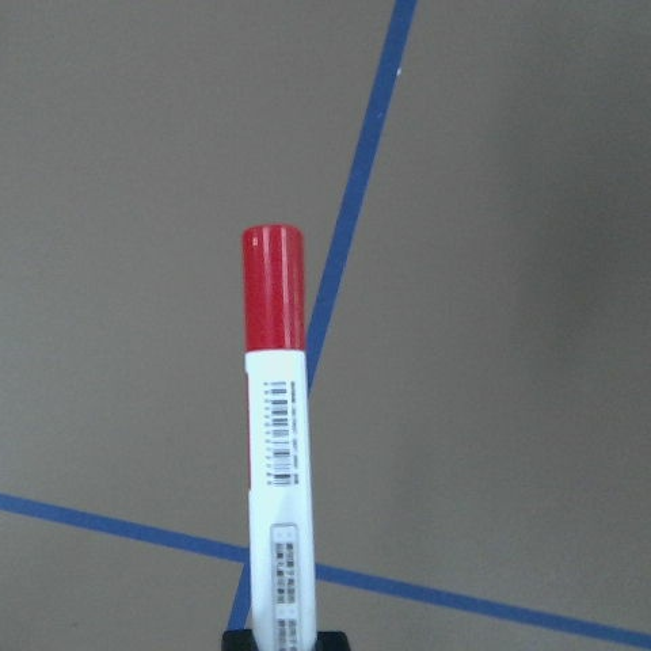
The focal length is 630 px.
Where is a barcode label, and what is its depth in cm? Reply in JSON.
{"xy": [280, 403], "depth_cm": 14.4}
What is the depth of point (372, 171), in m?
0.32
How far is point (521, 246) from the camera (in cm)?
33.2
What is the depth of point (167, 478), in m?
0.36
